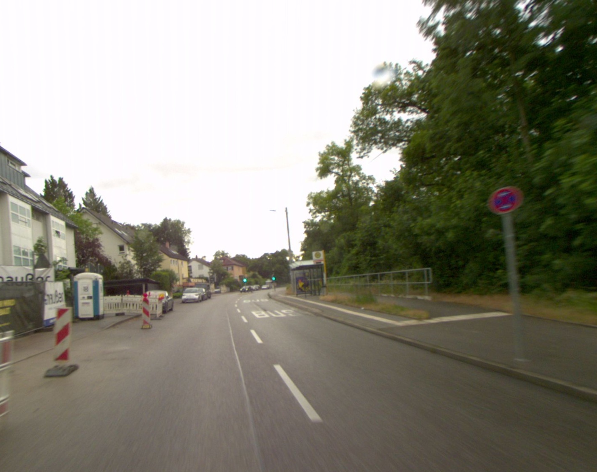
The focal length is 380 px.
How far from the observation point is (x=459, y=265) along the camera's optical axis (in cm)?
1980

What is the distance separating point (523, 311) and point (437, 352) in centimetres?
532

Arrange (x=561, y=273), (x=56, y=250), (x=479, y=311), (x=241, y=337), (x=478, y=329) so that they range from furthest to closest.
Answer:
(x=56, y=250) → (x=479, y=311) → (x=561, y=273) → (x=241, y=337) → (x=478, y=329)

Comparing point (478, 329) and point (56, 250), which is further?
point (56, 250)

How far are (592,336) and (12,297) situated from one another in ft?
49.5

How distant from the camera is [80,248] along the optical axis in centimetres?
3476

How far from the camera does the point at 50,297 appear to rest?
1377cm

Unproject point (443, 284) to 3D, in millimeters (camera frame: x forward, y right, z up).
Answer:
(20816, 6799, -2552)

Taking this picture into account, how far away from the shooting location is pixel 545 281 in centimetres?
1321

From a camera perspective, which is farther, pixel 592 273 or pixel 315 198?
pixel 315 198

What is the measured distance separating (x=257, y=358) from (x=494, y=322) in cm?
714

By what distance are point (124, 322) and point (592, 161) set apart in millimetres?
16711

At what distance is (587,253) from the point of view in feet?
44.1

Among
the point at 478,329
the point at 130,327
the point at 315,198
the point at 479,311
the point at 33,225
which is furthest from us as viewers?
the point at 315,198

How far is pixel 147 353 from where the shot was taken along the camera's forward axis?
9.08 m

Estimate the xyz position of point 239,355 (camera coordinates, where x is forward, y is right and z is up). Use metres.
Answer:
(8.84, -1.45, -2.83)

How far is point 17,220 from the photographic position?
73.7 ft

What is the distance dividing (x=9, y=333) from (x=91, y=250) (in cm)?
2781

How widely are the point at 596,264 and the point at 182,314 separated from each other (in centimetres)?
1794

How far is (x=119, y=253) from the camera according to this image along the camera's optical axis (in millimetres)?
48698

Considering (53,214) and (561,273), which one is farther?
(53,214)

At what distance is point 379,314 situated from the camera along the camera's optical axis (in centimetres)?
1575

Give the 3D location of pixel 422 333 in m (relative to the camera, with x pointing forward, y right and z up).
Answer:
(10.93, 3.13, -2.66)
